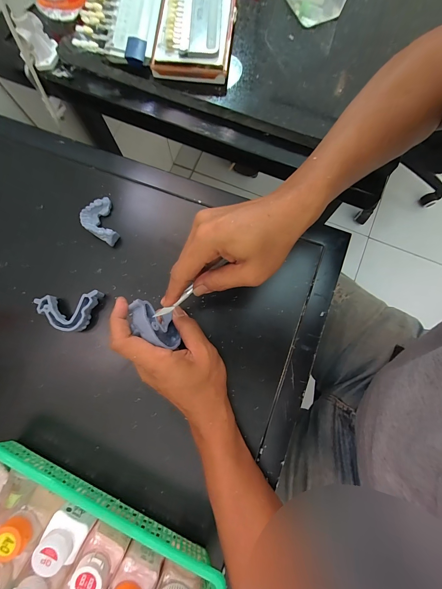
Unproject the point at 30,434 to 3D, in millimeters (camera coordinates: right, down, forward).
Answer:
(-242, 178, 336)

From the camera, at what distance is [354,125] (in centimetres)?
25.2

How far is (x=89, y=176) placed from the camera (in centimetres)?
39.3

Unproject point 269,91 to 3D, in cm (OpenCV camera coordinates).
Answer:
(6.1, -25.7, 33.5)

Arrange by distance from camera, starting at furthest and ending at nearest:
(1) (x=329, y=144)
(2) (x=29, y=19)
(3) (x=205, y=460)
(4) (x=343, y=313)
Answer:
(4) (x=343, y=313) → (2) (x=29, y=19) → (3) (x=205, y=460) → (1) (x=329, y=144)

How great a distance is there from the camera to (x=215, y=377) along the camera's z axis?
288 mm

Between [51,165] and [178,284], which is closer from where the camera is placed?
[178,284]

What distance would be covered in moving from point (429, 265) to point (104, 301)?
1322mm

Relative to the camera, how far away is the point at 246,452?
29.3 cm

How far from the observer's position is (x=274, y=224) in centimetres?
23.0

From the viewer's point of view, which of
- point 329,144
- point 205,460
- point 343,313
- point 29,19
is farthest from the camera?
point 343,313

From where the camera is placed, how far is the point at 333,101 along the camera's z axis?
33.8 cm

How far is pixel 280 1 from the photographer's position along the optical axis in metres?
0.37

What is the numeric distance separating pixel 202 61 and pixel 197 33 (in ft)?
0.11

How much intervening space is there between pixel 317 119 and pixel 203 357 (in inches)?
12.76

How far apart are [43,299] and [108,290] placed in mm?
79

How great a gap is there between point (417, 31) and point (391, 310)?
42.6 centimetres

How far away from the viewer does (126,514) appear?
30.2cm

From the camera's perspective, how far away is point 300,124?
1.076ft

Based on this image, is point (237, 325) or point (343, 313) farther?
point (343, 313)

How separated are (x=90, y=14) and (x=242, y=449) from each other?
558 mm

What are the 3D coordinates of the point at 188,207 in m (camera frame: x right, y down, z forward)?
(-0.048, -0.127, 0.385)

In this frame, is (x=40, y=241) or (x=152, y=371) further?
(x=40, y=241)
